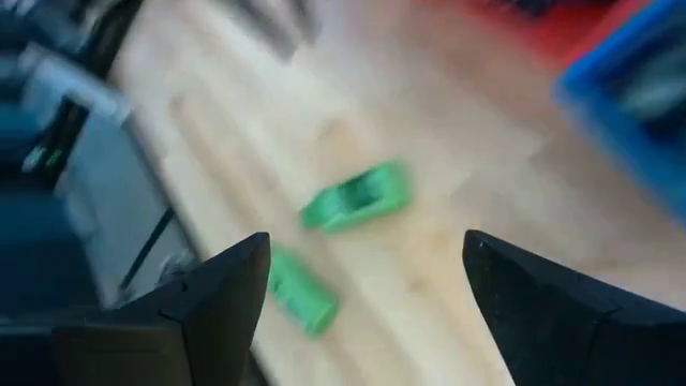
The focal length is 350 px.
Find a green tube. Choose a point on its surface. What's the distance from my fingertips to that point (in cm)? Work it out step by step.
Where the fingertips would meet: at (374, 251), depth ≈ 10.9 cm
Green tube: at (296, 288), depth ≈ 30.3 cm
Forward = object depth − fingertip depth = 30.3 − 10.9 = 19.4 cm
Right of the fingertips ≈ -4.9 cm
Down from the fingertips ≈ 6.6 cm
Distance = √(forward² + right² + down²) = √(19.4² + (-4.9)² + 6.6²) = 21.1 cm
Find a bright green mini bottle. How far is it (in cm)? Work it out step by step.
Pixel: (375, 193)
Edge pixels: (346, 181), (363, 219)
Size in pixels = √((363 − 346)² + (219 − 181)²) = 42 px
Physical size ≈ 3.3 cm
Distance = focal length × physical size ÷ size in pixels = 350 × 3.3 ÷ 42 = 27.5 cm
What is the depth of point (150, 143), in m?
0.488
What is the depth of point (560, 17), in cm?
22.7
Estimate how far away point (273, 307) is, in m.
0.346
